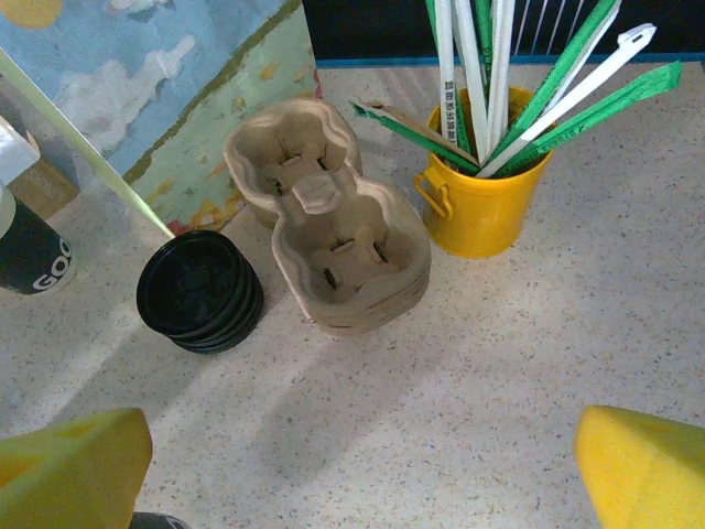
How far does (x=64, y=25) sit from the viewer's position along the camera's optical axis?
0.790ft

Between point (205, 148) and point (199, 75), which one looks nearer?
point (199, 75)

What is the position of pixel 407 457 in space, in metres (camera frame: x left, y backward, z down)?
(-0.040, -0.324, 0.143)

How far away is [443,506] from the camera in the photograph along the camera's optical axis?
30.7 cm

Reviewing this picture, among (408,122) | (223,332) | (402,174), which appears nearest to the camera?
(408,122)

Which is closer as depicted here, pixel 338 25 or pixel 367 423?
pixel 367 423

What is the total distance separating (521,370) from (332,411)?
0.508 ft

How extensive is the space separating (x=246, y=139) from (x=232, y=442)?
257 millimetres

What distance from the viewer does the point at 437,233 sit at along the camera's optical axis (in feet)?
1.258

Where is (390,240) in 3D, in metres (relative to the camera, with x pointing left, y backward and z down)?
(-0.028, -0.334, -0.022)

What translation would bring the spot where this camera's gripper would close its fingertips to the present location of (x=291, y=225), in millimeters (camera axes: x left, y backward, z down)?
(50, -241, -68)

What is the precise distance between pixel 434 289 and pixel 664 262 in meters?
0.199

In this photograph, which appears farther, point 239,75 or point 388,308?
point 239,75

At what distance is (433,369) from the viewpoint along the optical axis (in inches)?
13.84

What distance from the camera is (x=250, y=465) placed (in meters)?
0.334

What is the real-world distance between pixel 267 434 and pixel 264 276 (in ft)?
0.468

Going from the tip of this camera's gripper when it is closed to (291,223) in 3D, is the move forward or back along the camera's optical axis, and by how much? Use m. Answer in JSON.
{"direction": "forward", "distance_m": 0.241}

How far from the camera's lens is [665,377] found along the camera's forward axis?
328mm

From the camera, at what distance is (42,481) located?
6.4cm

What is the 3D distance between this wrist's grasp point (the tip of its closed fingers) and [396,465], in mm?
258

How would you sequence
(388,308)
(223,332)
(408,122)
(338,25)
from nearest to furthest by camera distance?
(408,122), (388,308), (223,332), (338,25)

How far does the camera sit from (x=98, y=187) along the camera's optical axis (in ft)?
1.587

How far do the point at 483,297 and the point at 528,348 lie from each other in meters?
0.056

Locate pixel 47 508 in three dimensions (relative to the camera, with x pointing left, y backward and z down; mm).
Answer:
(47, -65, 37)

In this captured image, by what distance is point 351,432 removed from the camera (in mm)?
337

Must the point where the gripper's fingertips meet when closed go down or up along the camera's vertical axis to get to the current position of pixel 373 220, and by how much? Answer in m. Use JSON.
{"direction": "up", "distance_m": 0.074}

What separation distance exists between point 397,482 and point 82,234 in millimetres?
402
